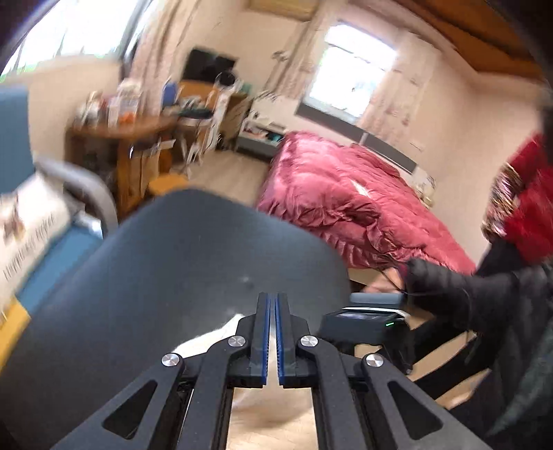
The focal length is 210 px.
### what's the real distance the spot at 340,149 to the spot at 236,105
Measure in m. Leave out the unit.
1.52

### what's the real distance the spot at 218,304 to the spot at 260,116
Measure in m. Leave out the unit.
2.76

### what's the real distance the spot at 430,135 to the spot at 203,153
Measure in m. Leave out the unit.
3.12

